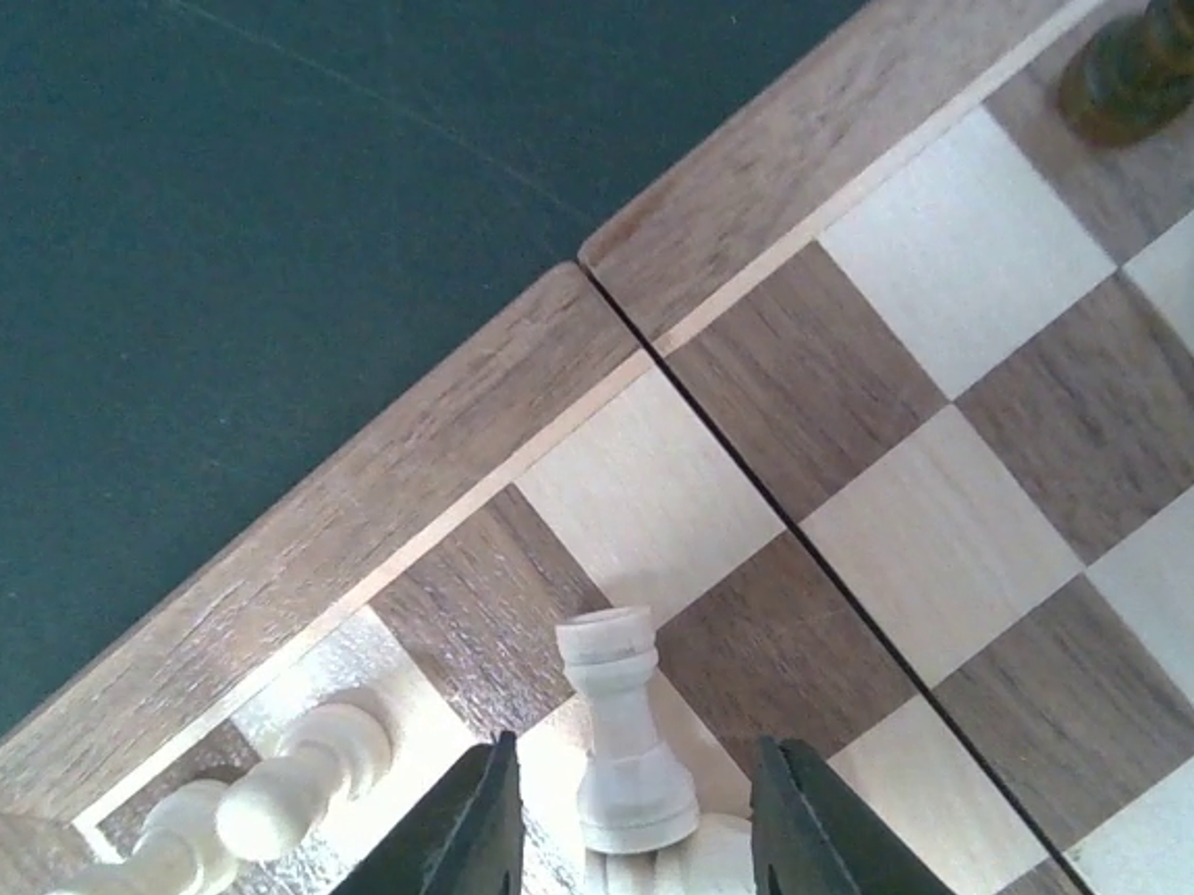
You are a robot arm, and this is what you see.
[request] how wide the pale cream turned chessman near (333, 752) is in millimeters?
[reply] 11
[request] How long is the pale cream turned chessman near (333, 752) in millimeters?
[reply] 28
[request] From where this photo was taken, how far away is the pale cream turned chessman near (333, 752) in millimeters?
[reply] 116
